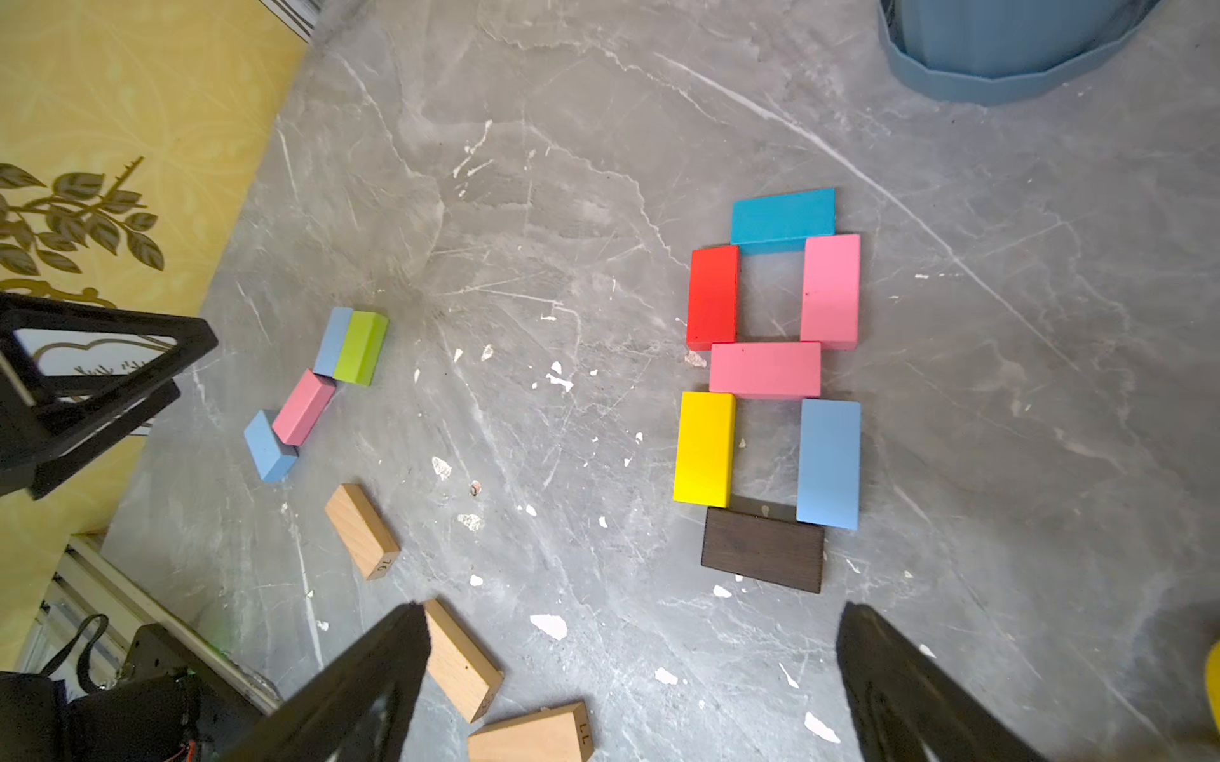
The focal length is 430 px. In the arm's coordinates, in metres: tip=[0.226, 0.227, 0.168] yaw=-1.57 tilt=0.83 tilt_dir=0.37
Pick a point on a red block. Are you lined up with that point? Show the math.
Red block: pixel (712, 298)
Going straight down, the gripper lands at: (728, 568)
Error right in the picture ~ 0.000 m
Error up in the picture ~ 0.144 m
Picture right, in the arm's axes = (cos(yaw), sin(yaw)) = (cos(-1.57), sin(-1.57)) = (0.001, -1.000)
Picture up, in the arm's axes = (-sin(yaw), cos(yaw)) = (1.000, 0.001)
Move = error right * picture right + error up * picture up = 0.000 * (0.001, -1.000) + 0.144 * (1.000, 0.001) = (0.144, 0.000) m
Target = tip + move = (0.226, 0.227) + (0.144, 0.000) = (0.370, 0.227) m
Distance to move = sqrt(0.144**2 + 0.000**2) = 0.144 m
Lined up (within 0.02 m)? 0.144 >= 0.02, so no
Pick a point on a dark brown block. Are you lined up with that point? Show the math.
Dark brown block: pixel (763, 551)
Going straight down, the gripper lands at: (728, 568)
Error right in the picture ~ 0.018 m
Error up in the picture ~ 0.009 m
Picture right, in the arm's axes = (cos(yaw), sin(yaw)) = (cos(-1.57), sin(-1.57)) = (0.001, -1.000)
Picture up, in the arm's axes = (-sin(yaw), cos(yaw)) = (1.000, 0.001)
Move = error right * picture right + error up * picture up = 0.018 * (0.001, -1.000) + 0.009 * (1.000, 0.001) = (0.009, -0.018) m
Target = tip + move = (0.226, 0.227) + (0.009, -0.018) = (0.235, 0.209) m
Distance to move = sqrt(0.009**2 + (-0.018)**2) = 0.02012 m
Lined up (within 0.02 m)? 0.02012 >= 0.02, so no
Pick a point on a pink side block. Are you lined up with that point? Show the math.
Pink side block: pixel (830, 291)
Going straight down, the gripper lands at: (728, 568)
Error right in the picture ~ 0.064 m
Error up in the picture ~ 0.137 m
Picture right, in the arm's axes = (cos(yaw), sin(yaw)) = (cos(-1.57), sin(-1.57)) = (0.001, -1.000)
Picture up, in the arm's axes = (-sin(yaw), cos(yaw)) = (1.000, 0.001)
Move = error right * picture right + error up * picture up = 0.064 * (0.001, -1.000) + 0.137 * (1.000, 0.001) = (0.137, -0.064) m
Target = tip + move = (0.226, 0.227) + (0.137, -0.064) = (0.363, 0.163) m
Distance to move = sqrt(0.137**2 + (-0.064)**2) = 0.151 m
Lined up (within 0.02 m)? 0.151 >= 0.02, so no
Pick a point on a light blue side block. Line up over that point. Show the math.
Light blue side block: pixel (827, 463)
Going straight down, the gripper lands at: (728, 568)
Error right in the picture ~ 0.053 m
Error up in the picture ~ 0.049 m
Picture right, in the arm's axes = (cos(yaw), sin(yaw)) = (cos(-1.57), sin(-1.57)) = (0.001, -1.000)
Picture up, in the arm's axes = (-sin(yaw), cos(yaw)) = (1.000, 0.001)
Move = error right * picture right + error up * picture up = 0.053 * (0.001, -1.000) + 0.049 * (1.000, 0.001) = (0.049, -0.053) m
Target = tip + move = (0.226, 0.227) + (0.049, -0.053) = (0.275, 0.174) m
Distance to move = sqrt(0.049**2 + (-0.053)**2) = 0.072 m
Lined up before the move (within 0.02 m)? 0.072 >= 0.02, so no
